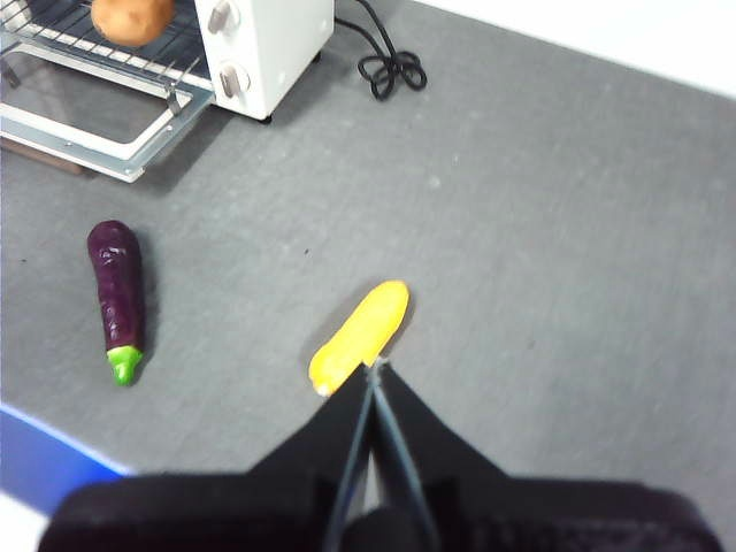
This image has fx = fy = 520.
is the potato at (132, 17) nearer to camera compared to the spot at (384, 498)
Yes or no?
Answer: no
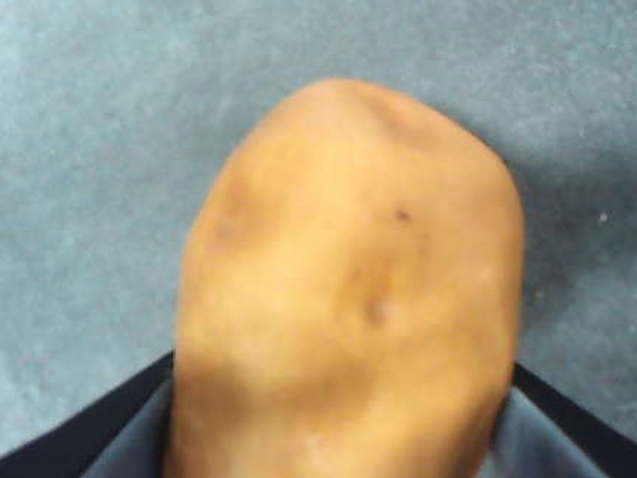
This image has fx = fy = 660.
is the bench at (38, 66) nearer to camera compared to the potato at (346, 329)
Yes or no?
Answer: no
